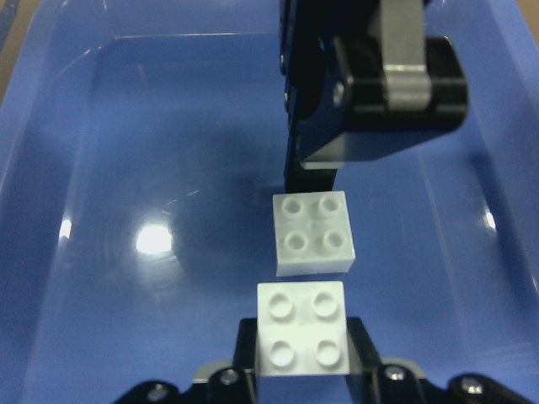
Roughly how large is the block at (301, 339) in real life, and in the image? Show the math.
Actual size ≈ 3.1 cm
Edges: (300, 282), (303, 374)
Size in the image = √((303 − 300)² + (374 − 282)²) = 92 px
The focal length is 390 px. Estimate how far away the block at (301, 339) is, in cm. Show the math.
Distance = focal length × actual size / size in the image = 390 × 3.1 / 92 = 13.1 cm
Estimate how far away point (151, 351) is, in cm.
16.4
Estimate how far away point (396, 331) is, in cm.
16.7
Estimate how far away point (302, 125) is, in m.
0.12
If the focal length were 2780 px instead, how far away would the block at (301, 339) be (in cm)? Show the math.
Distance = focal length × actual size / size in the image = 2780 × 3.1 / 92 = 93.7 cm
